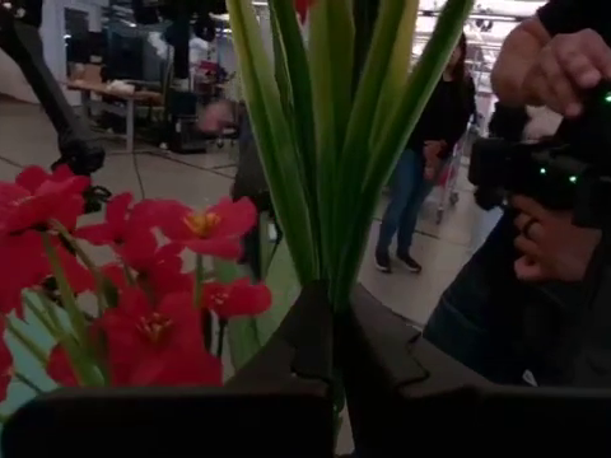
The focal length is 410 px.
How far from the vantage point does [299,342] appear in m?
0.071

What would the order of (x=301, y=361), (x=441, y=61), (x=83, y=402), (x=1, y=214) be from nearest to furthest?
(x=83, y=402), (x=301, y=361), (x=441, y=61), (x=1, y=214)

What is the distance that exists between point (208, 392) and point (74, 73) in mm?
5135

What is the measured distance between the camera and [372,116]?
0.303 feet

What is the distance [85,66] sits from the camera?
4.250 meters

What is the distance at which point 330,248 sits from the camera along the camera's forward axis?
9.8cm

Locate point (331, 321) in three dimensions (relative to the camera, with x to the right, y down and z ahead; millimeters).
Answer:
(5, 19, 84)

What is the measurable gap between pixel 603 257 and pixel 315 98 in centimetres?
19.6

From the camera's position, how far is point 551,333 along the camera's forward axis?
1.429 ft

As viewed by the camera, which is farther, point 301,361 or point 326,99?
point 326,99

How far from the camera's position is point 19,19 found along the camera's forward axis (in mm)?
791

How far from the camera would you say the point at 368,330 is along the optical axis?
78 millimetres

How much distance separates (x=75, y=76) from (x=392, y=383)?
16.793 feet

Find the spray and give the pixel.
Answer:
(121, 288)

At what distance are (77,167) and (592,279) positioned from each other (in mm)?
921

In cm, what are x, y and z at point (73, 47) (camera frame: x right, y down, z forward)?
(-237.6, -185.4, 417.6)

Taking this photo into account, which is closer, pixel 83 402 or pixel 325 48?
pixel 83 402

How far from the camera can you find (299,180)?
97 mm
